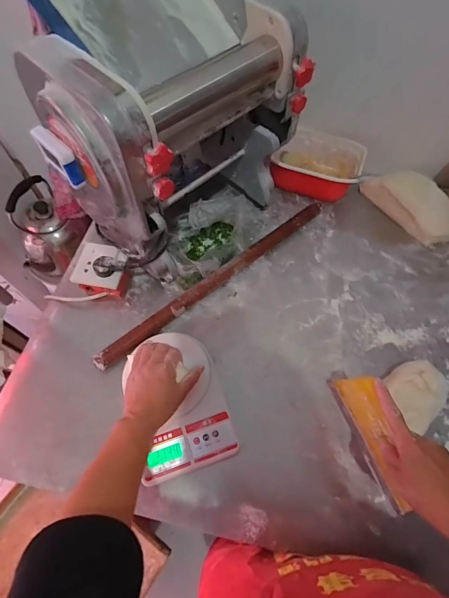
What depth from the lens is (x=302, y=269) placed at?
66.8cm

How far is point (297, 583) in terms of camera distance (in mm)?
341

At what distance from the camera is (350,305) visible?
0.63 metres

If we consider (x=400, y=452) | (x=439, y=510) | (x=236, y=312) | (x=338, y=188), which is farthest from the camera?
(x=338, y=188)

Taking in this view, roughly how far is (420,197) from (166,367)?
0.63 m

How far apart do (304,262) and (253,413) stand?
0.32m

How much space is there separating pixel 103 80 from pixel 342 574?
59.0cm

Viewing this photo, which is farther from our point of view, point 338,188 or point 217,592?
point 338,188

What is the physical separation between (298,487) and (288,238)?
47.0 cm

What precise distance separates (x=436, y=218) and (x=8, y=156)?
119.2 cm

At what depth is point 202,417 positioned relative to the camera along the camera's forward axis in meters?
0.51

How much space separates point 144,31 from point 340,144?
47.6 cm

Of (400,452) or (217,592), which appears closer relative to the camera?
(400,452)

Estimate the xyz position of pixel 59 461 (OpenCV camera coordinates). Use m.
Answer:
(-0.258, 0.254, 0.505)

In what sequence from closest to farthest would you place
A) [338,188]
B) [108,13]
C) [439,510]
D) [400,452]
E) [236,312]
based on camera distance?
[439,510]
[400,452]
[108,13]
[236,312]
[338,188]

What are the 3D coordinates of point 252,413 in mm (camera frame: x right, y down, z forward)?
(46, 188, 531)

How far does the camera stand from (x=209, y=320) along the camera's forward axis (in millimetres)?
608

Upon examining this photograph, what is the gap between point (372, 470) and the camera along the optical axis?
1.630 feet

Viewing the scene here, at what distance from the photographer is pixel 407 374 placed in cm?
52.3

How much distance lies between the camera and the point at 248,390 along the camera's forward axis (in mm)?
551

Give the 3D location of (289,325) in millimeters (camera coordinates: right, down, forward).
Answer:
(123, 50, 609)

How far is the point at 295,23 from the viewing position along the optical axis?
0.44 m

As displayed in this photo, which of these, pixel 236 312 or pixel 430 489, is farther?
pixel 236 312
